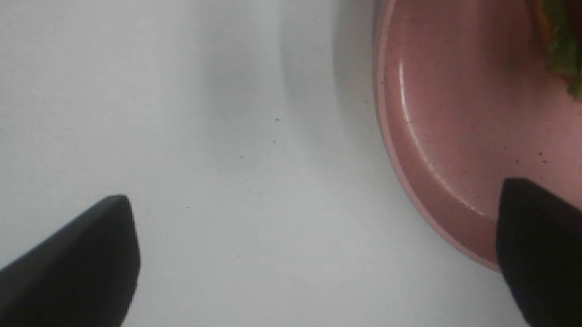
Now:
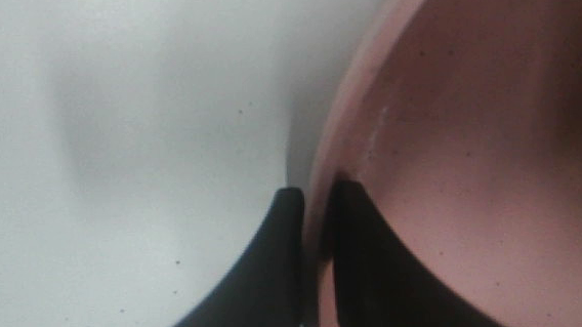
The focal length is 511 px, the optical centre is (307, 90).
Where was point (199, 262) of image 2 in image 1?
[295, 119]
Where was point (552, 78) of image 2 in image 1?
[471, 3]
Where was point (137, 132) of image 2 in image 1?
[268, 35]
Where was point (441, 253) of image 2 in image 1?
[427, 108]
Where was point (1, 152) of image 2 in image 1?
[196, 47]
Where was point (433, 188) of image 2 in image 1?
[420, 66]
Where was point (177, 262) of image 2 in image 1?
[283, 120]
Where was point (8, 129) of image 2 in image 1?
[202, 34]
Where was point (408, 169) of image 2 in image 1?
[406, 54]
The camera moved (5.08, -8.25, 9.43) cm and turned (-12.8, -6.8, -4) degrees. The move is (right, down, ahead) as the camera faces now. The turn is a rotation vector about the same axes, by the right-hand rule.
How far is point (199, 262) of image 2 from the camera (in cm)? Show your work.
Match in image 1: (295, 119)
Lens distortion: small
With the camera's turn undone = (295, 119) rotated by (12.8, 6.8, 4) degrees = (358, 5)
Shift in y = 5 - 262 = -257 px
Pixels from centre = 5 - 90 = -85 px
Depth = (focal length * move down - pixels from centre * move ahead) / shift = (511 * (-8.25) - (-85) * 9.43) / (-257) = (-4215.75 - (-801.55)) / (-257) = -3414.2 / (-257) = 13.3 cm
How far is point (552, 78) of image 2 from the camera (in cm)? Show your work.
Match in image 1: (471, 3)
Lens distortion: small
With the camera's turn undone = (471, 3) rotated by (12.8, 6.8, 4) degrees = (565, -113)
Shift in y = -113 - 78 = -191 px
Pixels from centre = -113 - 90 = -203 px
Depth = (focal length * move down - pixels from centre * move ahead) / shift = (511 * (-8.25) - (-203) * 9.43) / (-191) = (-4215.75 - (-1914.29)) / (-191) = -2301.46 / (-191) = 12.0 cm
